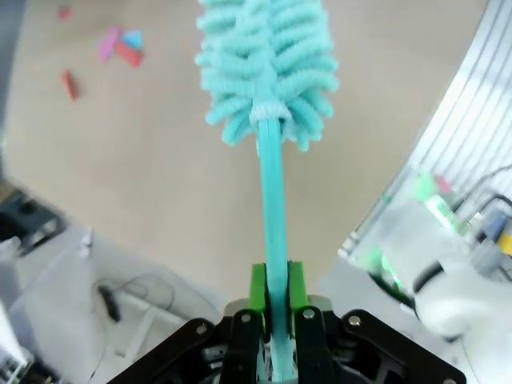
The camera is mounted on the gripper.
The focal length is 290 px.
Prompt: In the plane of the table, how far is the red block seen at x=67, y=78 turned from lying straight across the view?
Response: 61 deg

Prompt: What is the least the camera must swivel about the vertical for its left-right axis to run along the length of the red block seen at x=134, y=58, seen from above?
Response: 34 deg

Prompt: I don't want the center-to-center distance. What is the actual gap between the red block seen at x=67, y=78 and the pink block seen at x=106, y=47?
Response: 58 mm

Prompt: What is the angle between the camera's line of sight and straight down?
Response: 25 deg

